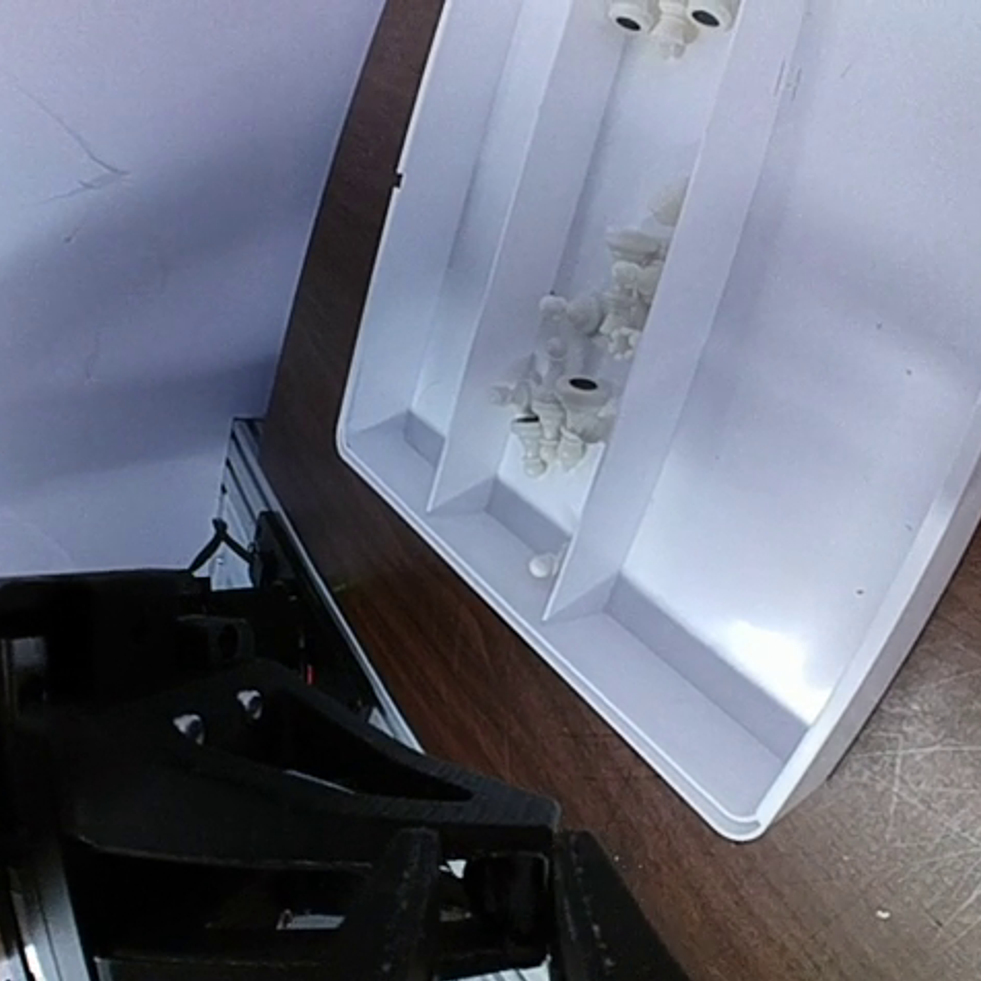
If the end effector should aim straight at the white tray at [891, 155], what in-plane move is needed?
11.5 centimeters right, 11.0 centimeters up
What's the approach-axis offset to the white tray from the fingertips?
around 12.4 centimeters
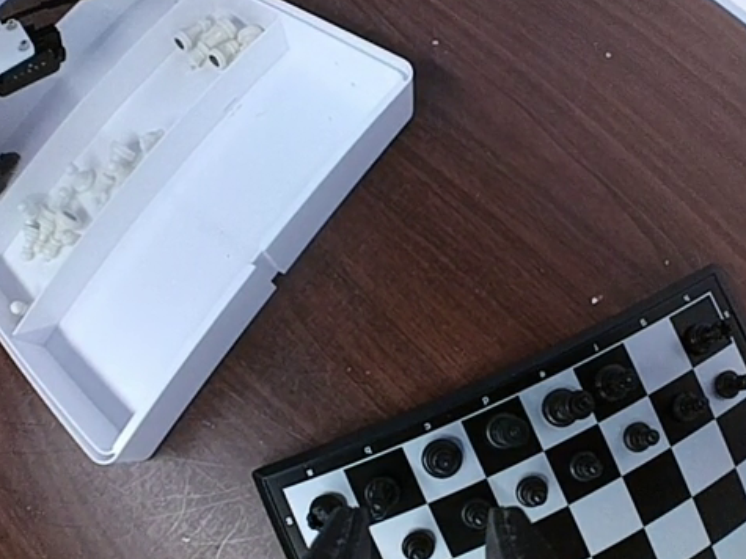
If the end effector should aim straight at the board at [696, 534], what in-plane move is needed?
14.5 centimeters right, 14.4 centimeters down
What's the approach-axis offset to the white tray at [134, 316] from the fingertips?
around 18.1 centimeters
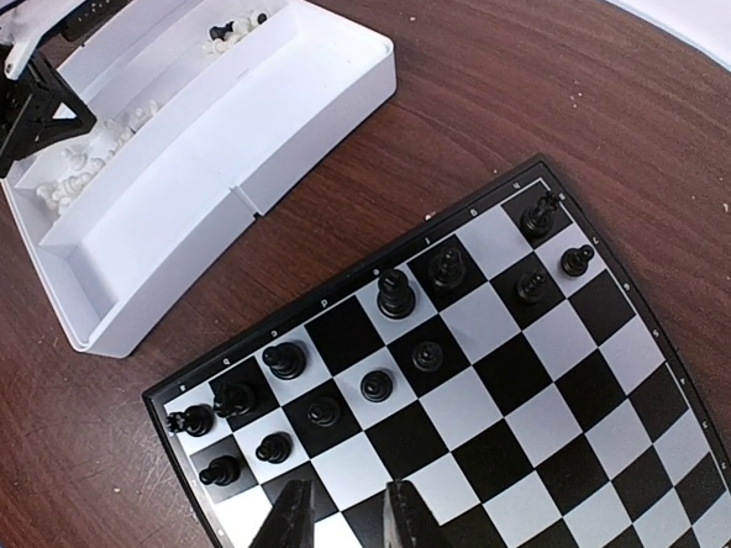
If the end effector should aim straight at the white tray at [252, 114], what in-plane move is needed?
6.7 centimeters left, 8.2 centimeters up
What's the approach-axis offset to the white tray from the fingertips?
around 24.2 centimeters
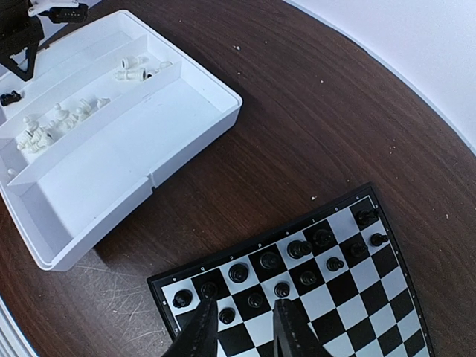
If the end effector should aim straight at the board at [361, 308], what in-plane move is needed?
13.0 centimeters right, 13.9 centimeters down
What's the approach-axis offset to the white tray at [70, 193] from the fingertips?
around 14.9 centimeters
